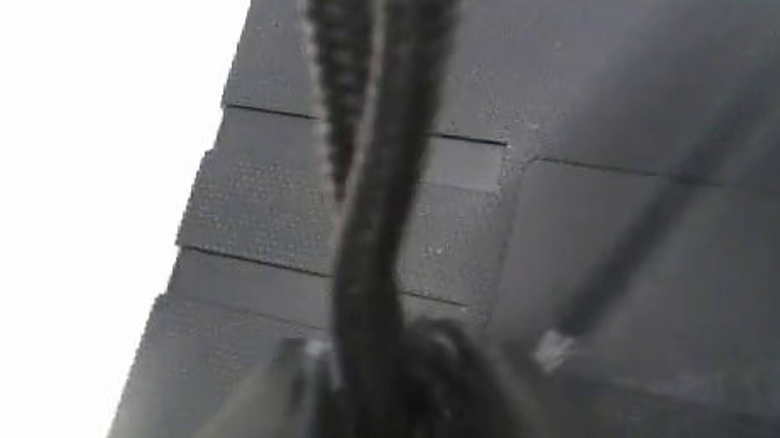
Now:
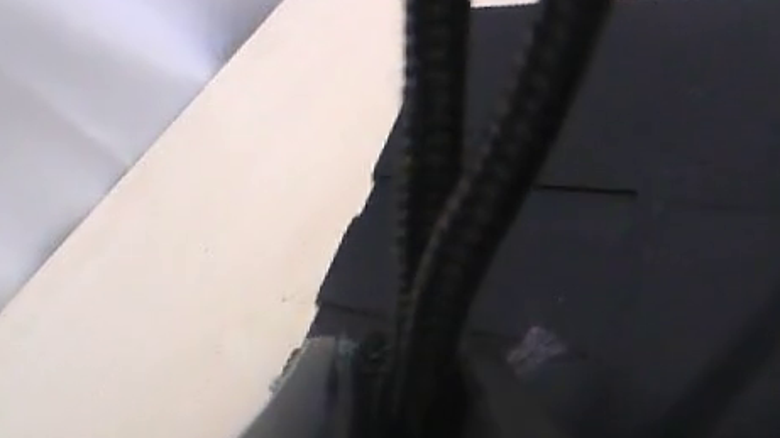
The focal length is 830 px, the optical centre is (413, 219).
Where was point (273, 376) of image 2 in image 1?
[108, 285]
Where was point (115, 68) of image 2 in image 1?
out of view
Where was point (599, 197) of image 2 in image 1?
[471, 150]
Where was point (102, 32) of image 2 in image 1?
out of view
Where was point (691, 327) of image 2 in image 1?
[562, 286]
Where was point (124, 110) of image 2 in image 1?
out of view
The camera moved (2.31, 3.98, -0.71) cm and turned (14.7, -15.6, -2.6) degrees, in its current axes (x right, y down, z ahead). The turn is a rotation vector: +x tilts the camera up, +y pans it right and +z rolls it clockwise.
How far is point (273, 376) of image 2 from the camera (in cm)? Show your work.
Match in image 1: (108, 285)
Lens distortion: small
With the camera's turn undone = (108, 285) rotated by (-14.7, 15.6, 2.6) degrees = (331, 490)
Shift in y = 490 − 376 = 114 px
Pixels from centre = 490 − 219 = 271 px
Depth = (focal length × move down − pixels from centre × move ahead) ÷ shift = (830 × 3.98 − 271 × (-0.71)) ÷ 114 = (3303.4 − (-192.41)) ÷ 114 = 3495.81 ÷ 114 = 30.7 cm
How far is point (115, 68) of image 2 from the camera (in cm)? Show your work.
Match in image 1: out of view, so can't triangulate
Depth ≈ 41.7 cm
